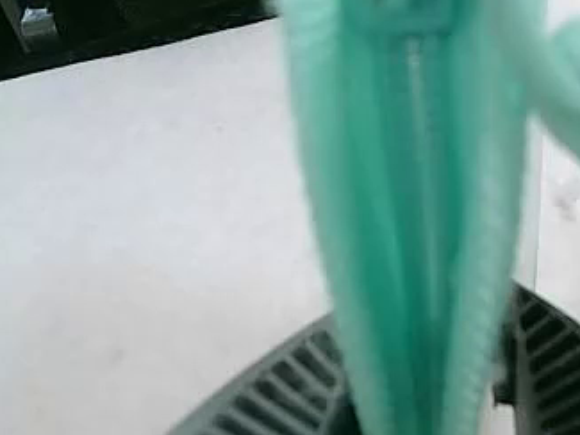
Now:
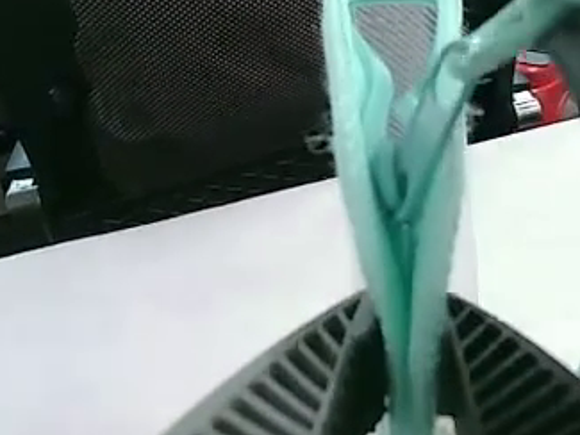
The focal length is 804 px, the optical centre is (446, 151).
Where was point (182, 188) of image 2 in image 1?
[196, 27]
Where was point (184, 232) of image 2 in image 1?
[193, 65]
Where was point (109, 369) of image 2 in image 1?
[118, 202]
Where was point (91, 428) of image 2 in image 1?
[101, 260]
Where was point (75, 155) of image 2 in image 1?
out of view
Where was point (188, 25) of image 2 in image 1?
out of view
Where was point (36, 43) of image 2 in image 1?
out of view
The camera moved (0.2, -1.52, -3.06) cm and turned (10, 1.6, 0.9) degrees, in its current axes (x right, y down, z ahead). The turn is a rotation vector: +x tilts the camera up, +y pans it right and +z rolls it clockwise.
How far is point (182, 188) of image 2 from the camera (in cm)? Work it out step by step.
Same point in image 1: (196, 27)
Lens distortion: small
With the camera's turn undone = (196, 27) rotated by (-10, -1.6, -0.9) degrees = (173, 172)
Disparity in y = 172 − 188 = -16 px
Pixels from centre = 172 − 151 = 21 px
Depth = (focal length × move down − pixels from centre × move ahead) ÷ disparity = (804 × (-1.52) − 21 × (-3.06)) ÷ (-16) = (-1222.08 − (-64.26)) ÷ (-16) = -1157.82 ÷ (-16) = 72.4 cm
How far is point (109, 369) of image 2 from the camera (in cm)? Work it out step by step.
Same point in image 1: (118, 202)
Lens distortion: small
With the camera's turn undone = (118, 202) rotated by (-10, -1.6, -0.9) degrees = (84, 353)
Disparity in x = 84 − 109 = -25 px
Pixels from centre = 84 − 446 = -362 px
Depth = (focal length × move right − pixels from centre × move ahead) ÷ disparity = (804 × 0.2 − (-362) × (-3.06)) ÷ (-25) = (160.8 − 1107.72) ÷ (-25) = -946.92 ÷ (-25) = 37.9 cm
